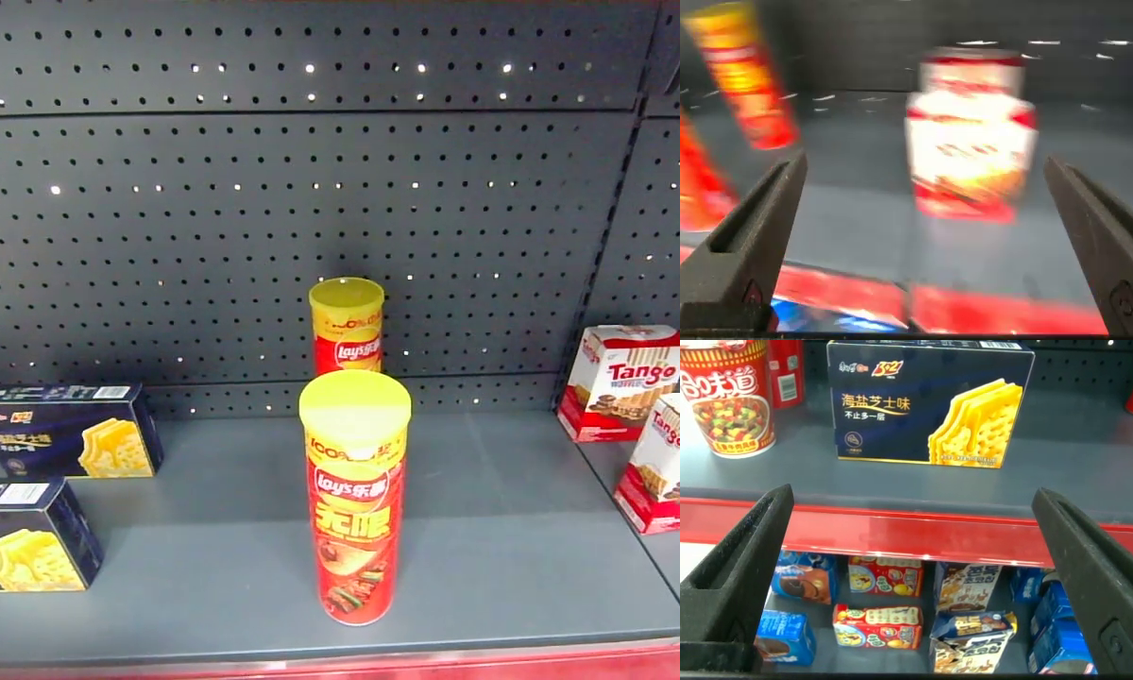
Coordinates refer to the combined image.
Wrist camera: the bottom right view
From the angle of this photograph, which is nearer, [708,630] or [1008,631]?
[708,630]

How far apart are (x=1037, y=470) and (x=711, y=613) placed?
0.915ft

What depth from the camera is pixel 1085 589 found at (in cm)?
9.5

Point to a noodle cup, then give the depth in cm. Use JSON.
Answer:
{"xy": [722, 397], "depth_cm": 24.3}

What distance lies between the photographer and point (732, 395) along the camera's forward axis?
0.246m

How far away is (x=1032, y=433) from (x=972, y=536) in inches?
6.76

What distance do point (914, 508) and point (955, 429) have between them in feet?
0.254

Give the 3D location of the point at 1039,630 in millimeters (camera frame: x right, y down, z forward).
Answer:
(229, 209, 544)

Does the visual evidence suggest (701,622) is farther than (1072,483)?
No

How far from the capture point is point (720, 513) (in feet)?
0.797

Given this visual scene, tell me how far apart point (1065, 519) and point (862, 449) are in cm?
20.3

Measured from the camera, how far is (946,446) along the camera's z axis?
0.271 metres

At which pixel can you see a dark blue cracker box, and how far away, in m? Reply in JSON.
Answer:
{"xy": [929, 403], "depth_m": 0.250}

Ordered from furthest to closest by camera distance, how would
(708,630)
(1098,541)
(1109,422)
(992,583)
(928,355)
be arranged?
(992,583)
(1109,422)
(928,355)
(1098,541)
(708,630)

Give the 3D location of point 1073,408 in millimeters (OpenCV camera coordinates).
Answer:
(212, -130, 407)

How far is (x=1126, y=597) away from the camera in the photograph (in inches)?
3.10

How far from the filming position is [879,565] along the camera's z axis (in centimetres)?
57.8

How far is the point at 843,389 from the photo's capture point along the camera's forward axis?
0.816ft

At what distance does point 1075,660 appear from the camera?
17.84 inches
